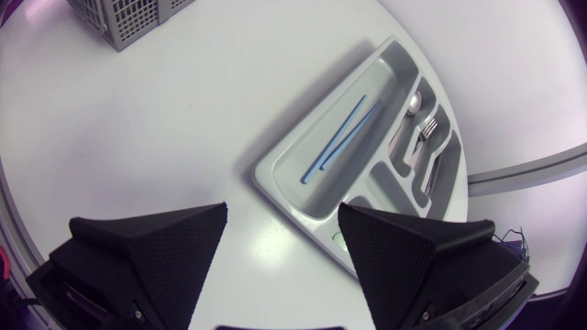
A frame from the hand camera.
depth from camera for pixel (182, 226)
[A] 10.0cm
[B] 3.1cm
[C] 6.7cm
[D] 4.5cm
C
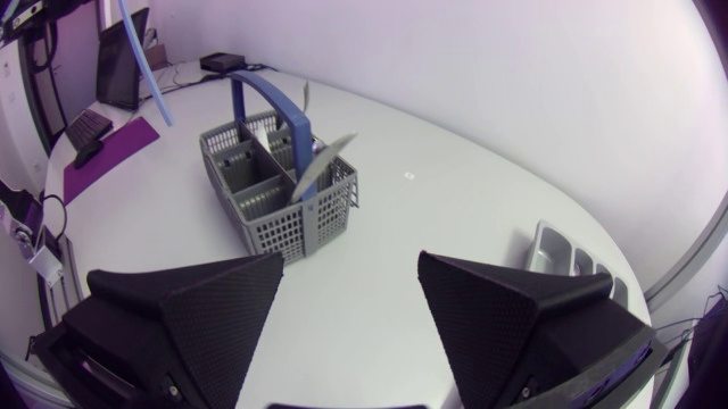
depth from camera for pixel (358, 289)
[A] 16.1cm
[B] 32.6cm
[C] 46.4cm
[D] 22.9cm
B
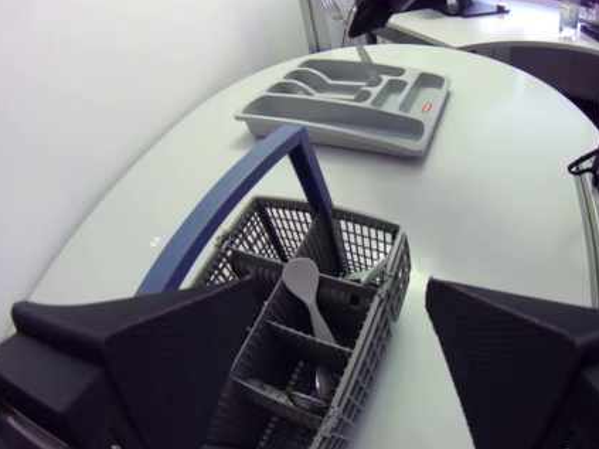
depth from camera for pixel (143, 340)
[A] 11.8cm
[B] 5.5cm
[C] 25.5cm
B
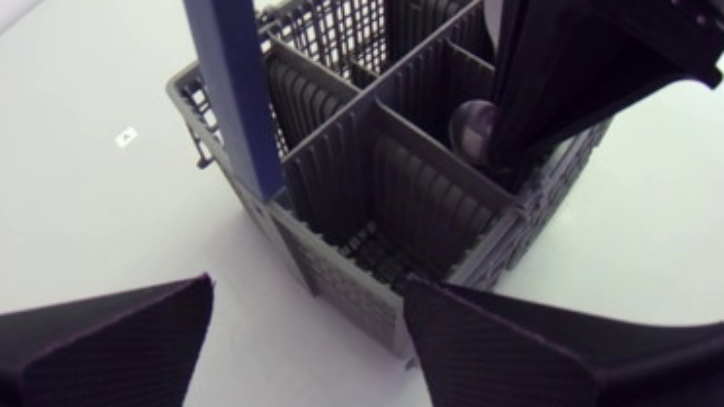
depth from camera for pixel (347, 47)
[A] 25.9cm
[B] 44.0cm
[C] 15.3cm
A
